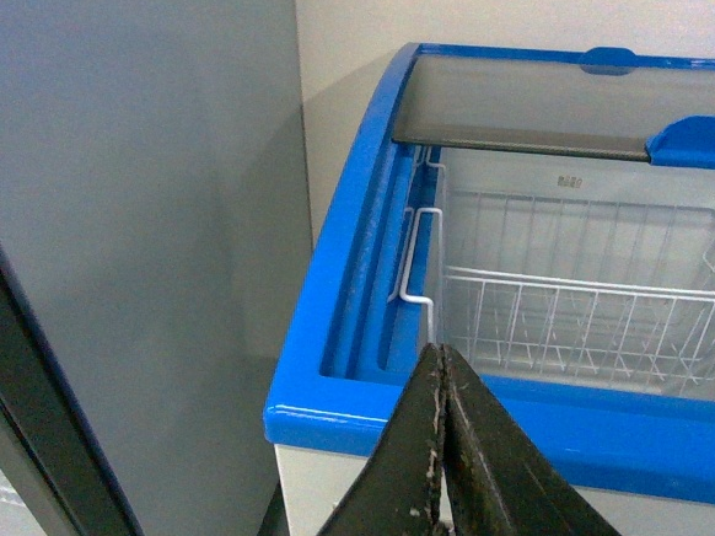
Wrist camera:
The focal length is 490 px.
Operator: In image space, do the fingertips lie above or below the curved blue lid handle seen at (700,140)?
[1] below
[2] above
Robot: 1
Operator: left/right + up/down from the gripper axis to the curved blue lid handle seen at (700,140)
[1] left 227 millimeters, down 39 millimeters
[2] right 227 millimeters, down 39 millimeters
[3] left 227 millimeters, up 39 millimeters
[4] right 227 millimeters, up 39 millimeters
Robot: 2
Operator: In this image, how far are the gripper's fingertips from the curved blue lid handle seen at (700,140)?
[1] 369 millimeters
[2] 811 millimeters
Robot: 1
